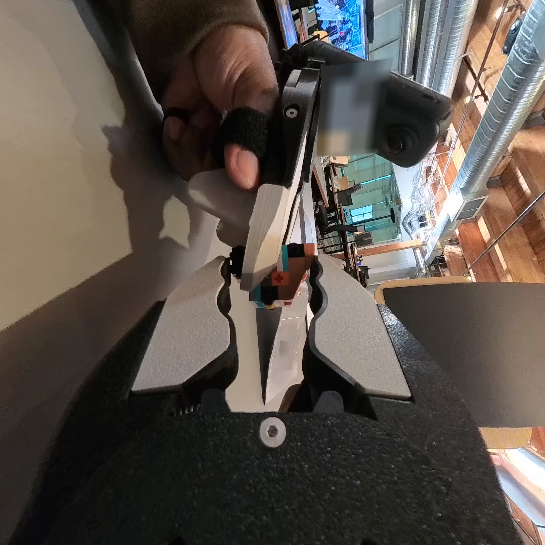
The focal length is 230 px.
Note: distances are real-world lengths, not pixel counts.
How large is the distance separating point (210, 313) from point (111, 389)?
35mm

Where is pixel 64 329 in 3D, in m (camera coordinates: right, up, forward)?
(-0.095, -0.026, 0.105)

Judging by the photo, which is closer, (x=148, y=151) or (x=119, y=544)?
(x=119, y=544)

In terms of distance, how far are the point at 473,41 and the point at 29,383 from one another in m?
6.107

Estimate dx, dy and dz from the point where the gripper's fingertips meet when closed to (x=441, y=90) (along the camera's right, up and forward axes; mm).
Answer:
(2997, 3215, 3916)

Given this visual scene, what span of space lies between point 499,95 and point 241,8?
12.439ft

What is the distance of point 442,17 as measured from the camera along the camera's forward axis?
3725 mm

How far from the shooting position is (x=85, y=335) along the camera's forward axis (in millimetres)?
112

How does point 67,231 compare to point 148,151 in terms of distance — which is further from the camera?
point 148,151

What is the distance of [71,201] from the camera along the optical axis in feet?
0.381

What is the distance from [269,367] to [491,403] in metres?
0.496

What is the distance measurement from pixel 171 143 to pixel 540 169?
14.713 ft

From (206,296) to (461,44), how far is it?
585.5cm

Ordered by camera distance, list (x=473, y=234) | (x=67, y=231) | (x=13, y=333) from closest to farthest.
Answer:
(x=13, y=333) < (x=67, y=231) < (x=473, y=234)

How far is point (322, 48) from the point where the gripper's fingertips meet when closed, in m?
0.149

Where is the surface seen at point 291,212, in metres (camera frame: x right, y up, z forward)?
(0.014, 0.044, 0.169)

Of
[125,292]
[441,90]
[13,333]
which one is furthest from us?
[441,90]

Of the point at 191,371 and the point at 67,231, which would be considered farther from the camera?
the point at 67,231

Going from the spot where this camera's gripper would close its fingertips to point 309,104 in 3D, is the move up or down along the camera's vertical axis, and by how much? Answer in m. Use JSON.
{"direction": "up", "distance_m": 0.079}

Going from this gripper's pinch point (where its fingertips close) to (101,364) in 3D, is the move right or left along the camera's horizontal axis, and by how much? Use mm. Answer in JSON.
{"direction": "left", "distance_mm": 50}

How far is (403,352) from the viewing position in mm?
73

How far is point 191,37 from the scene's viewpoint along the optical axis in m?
0.131

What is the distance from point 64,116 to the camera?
0.391 ft

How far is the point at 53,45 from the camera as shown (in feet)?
0.393

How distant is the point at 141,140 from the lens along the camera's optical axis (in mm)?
163

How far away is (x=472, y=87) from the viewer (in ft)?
12.575

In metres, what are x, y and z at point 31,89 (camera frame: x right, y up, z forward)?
(-0.114, 0.087, 0.108)
